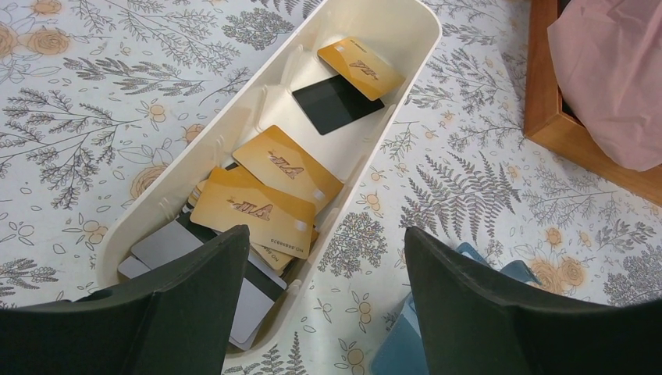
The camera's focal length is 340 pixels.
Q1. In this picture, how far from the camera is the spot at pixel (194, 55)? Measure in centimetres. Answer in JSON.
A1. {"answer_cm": 31.4}

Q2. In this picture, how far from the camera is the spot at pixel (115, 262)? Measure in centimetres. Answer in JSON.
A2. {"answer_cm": 17.8}

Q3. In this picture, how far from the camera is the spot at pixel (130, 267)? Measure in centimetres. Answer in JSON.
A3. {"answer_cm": 18.4}

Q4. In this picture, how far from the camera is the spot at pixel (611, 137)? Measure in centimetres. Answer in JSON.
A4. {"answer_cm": 34.8}

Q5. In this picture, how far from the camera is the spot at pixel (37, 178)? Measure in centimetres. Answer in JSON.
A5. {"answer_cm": 23.6}

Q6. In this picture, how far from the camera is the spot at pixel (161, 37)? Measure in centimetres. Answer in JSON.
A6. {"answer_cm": 31.1}

